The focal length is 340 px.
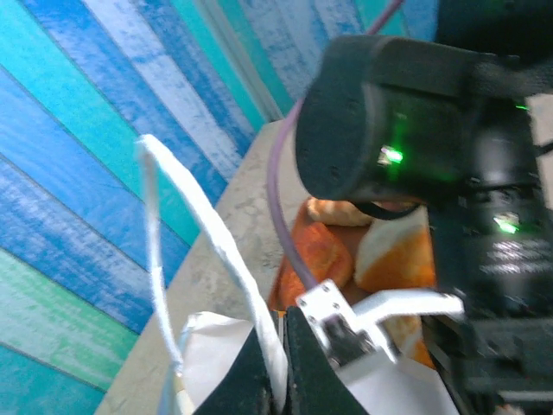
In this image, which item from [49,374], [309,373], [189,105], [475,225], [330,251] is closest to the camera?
[309,373]

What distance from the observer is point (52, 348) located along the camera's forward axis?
0.48m

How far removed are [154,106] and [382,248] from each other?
0.52 m

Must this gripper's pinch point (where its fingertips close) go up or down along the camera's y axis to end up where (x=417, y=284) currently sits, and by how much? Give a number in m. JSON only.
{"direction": "down", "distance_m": 0.050}

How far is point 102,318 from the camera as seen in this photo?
543 millimetres

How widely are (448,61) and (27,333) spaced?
57.8 cm

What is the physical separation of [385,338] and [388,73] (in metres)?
0.12

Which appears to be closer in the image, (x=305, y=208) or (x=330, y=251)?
(x=330, y=251)

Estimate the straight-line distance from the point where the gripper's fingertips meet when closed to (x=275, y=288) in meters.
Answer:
0.40

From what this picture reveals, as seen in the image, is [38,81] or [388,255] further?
[38,81]

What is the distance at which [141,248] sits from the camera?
0.61 m

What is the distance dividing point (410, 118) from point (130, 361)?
0.57 metres

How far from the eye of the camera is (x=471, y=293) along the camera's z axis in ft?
0.52

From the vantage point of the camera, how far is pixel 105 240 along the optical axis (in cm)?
56.3

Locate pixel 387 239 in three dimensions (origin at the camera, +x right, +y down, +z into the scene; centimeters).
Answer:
(12.3, 3.5, 37.8)

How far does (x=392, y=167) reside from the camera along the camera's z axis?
0.427 ft

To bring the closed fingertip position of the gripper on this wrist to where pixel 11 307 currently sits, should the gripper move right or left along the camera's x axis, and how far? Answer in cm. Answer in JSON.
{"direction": "left", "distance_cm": 36.1}

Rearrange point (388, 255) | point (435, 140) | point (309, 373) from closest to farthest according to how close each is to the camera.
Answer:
point (309, 373)
point (435, 140)
point (388, 255)

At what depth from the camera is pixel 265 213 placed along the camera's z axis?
0.64 m

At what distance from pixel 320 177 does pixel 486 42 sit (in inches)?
4.09

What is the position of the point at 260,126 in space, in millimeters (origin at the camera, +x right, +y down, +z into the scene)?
(-49, -225, 935)

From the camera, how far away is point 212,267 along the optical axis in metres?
0.60

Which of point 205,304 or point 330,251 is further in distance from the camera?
point 205,304

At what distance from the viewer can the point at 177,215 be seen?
26.88 inches

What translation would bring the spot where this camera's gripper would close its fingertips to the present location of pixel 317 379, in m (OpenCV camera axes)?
(0.007, -0.002, -0.034)

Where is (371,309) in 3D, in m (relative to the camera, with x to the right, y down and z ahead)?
(0.047, 0.051, 0.169)

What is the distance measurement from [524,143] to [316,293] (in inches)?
4.73
